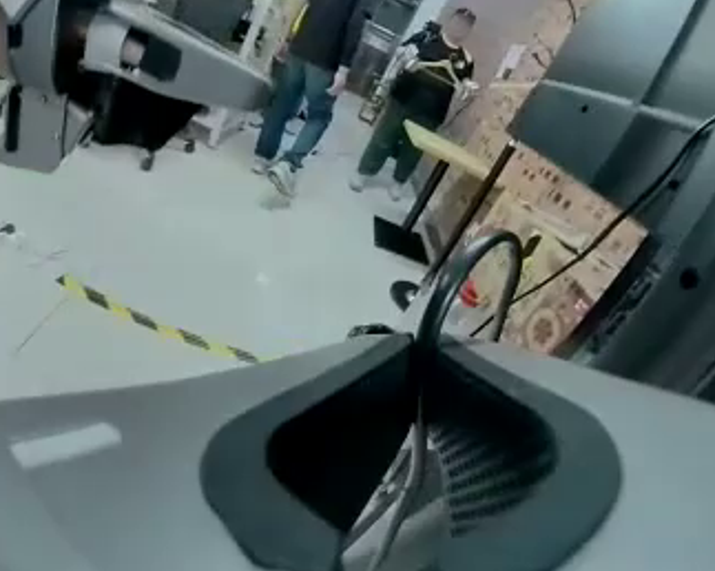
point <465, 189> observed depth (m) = 2.12
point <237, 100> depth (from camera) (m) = 0.16
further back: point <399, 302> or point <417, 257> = point <417, 257>
